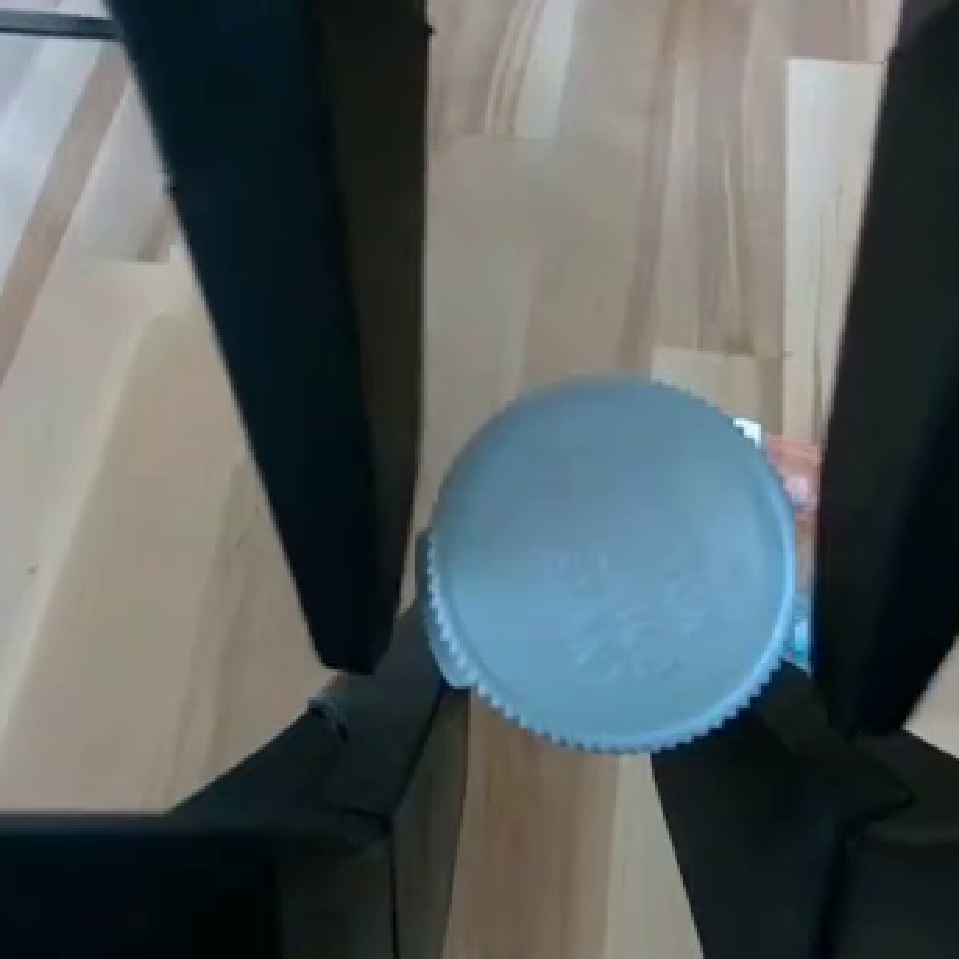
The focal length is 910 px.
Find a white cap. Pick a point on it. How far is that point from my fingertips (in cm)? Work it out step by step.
Where the fingertips would meet: at (572, 640), depth ≈ 11.0 cm
White cap: at (609, 533), depth ≈ 6.8 cm
Forward = object depth − fingertip depth = 6.8 − 11.0 = -4.2 cm
Right of the fingertips ≈ -0.1 cm
Down from the fingertips ≈ -1.5 cm
Straight-line distance = √(forward² + right² + down²) = √((-4.2)² + (-0.1)² + (-1.5)²) = 4.5 cm
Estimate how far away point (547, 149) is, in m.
0.343
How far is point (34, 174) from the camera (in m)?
0.347
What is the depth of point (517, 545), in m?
0.068
